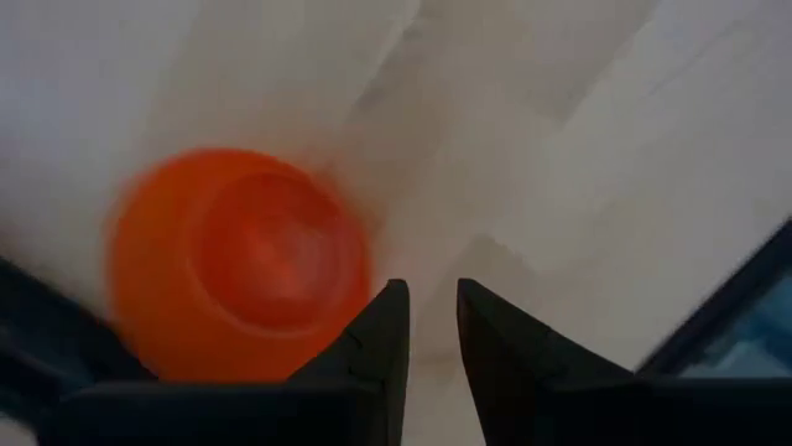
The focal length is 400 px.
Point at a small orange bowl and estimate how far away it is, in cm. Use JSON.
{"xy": [238, 249], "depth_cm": 22.2}
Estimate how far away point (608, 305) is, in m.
0.222
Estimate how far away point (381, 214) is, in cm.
21.3
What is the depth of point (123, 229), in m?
0.221
